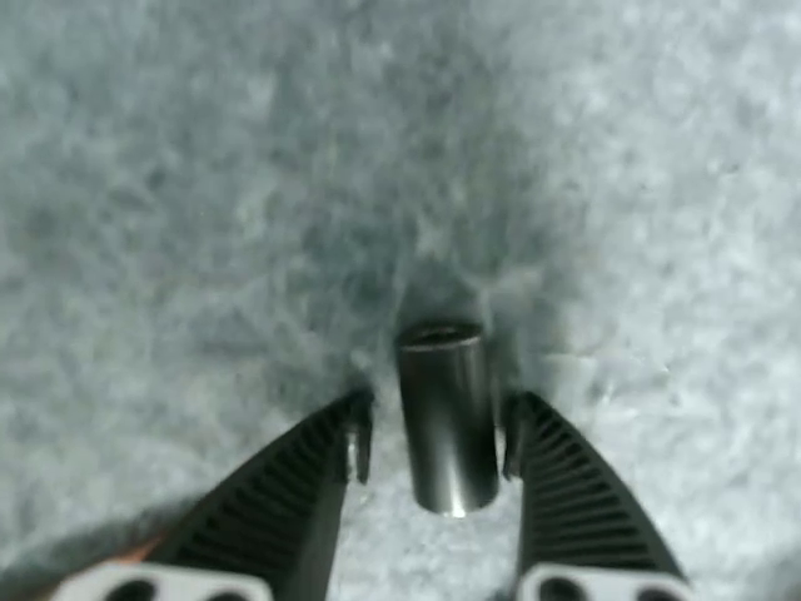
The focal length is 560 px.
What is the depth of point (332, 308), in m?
0.093
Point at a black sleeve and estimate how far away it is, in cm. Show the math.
Location: (446, 420)
Endpoints: (436, 322), (463, 515)
Size in the image = √((463 - 436)² + (515 - 322)²) = 195 px
True size ≈ 3.4 cm
Distance from the camera = focal length · true size / size in the image = 560 · 3.4 / 195 = 9.8 cm
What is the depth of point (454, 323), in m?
0.096
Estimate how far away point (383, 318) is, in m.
0.094
